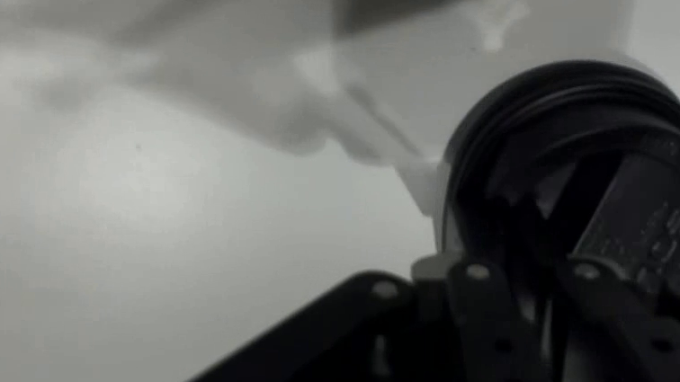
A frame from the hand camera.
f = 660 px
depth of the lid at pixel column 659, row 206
150 mm
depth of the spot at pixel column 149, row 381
205 mm
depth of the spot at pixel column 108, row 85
164 mm
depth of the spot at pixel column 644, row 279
157 mm
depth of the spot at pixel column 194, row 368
203 mm
